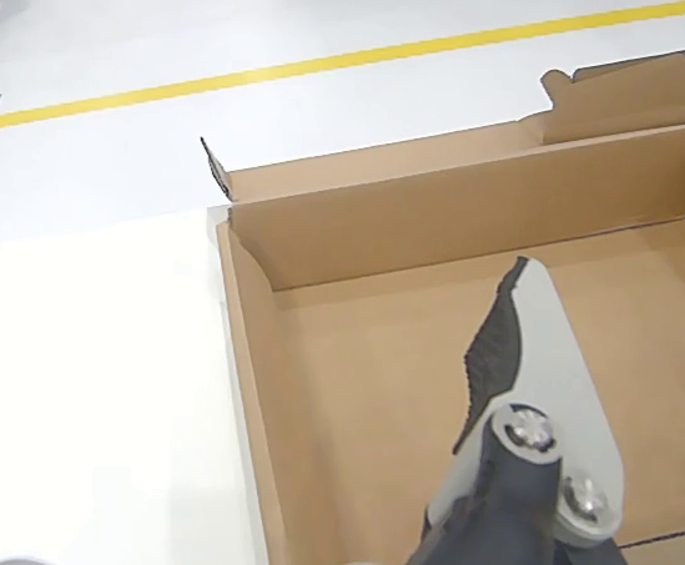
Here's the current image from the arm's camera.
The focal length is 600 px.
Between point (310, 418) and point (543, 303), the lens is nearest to point (543, 303).
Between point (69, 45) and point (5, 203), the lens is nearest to point (5, 203).
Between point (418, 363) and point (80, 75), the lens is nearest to point (418, 363).
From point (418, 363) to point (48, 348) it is 0.24 m.
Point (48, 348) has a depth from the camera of 0.38 m.
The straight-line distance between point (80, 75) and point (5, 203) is 0.76 m.
